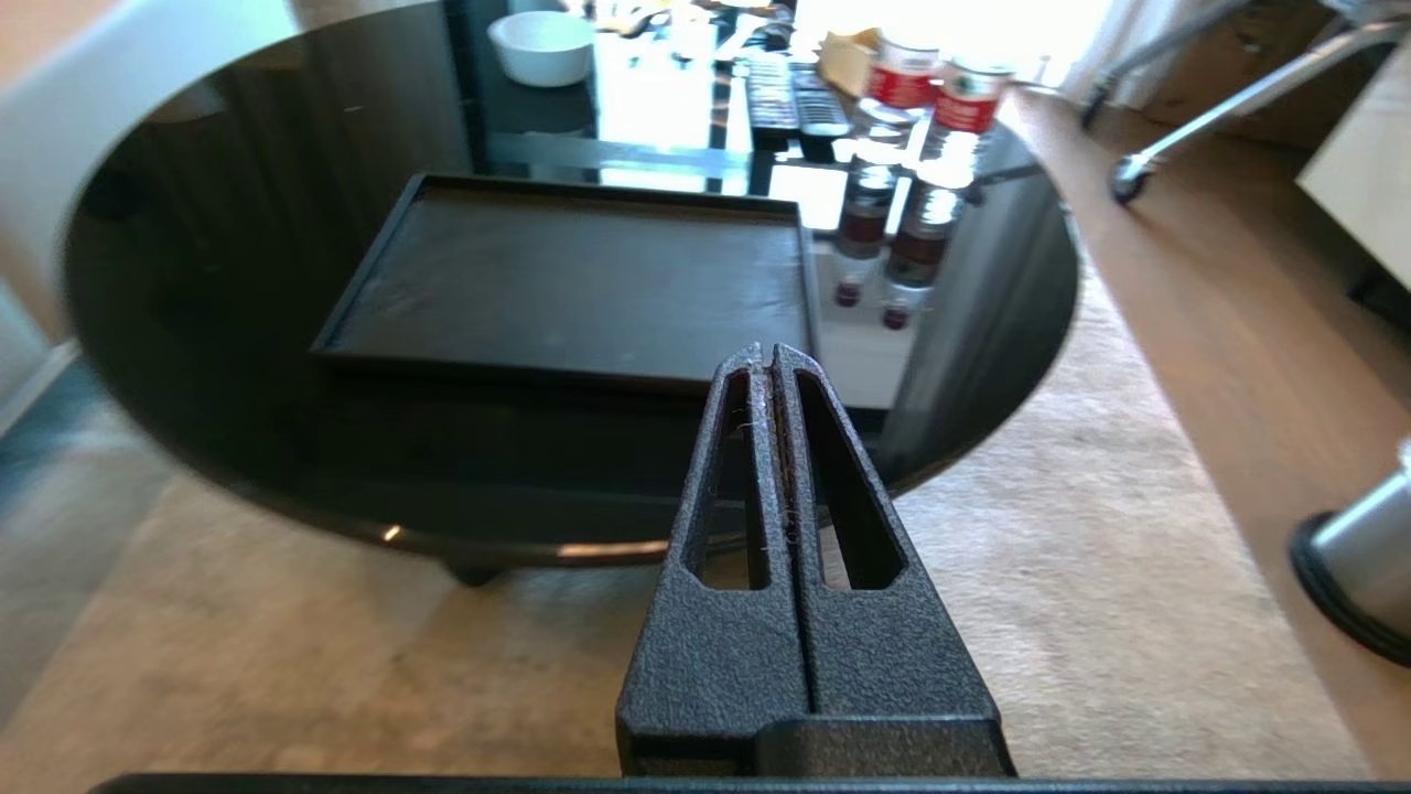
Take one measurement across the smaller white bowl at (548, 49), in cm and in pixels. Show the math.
Actual size ≈ 11.7 cm
Edges: (495, 49), (591, 49)
Size in pixels = 591 - 495 = 96 px
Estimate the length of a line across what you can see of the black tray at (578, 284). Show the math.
Actual size ≈ 36.6 cm
Edges: (357, 270), (808, 299)
Size in pixels = √((808 - 357)² + (299 - 270)²) = 452 px
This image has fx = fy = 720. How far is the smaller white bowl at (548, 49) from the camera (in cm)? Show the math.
Depth = focal length × actual size / size in pixels = 720 × 11.7 / 96 = 87.8 cm
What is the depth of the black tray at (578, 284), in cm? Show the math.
Depth = focal length × actual size / size in pixels = 720 × 36.6 / 452 = 58.3 cm
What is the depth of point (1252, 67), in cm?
178.9
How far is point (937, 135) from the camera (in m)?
0.730
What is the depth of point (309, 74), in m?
0.816
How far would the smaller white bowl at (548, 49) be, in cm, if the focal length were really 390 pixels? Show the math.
Depth = focal length × actual size / size in pixels = 390 × 11.7 / 96 = 47.5 cm
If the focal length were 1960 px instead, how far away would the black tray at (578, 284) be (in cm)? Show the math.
Depth = focal length × actual size / size in pixels = 1960 × 36.6 / 452 = 158.7 cm
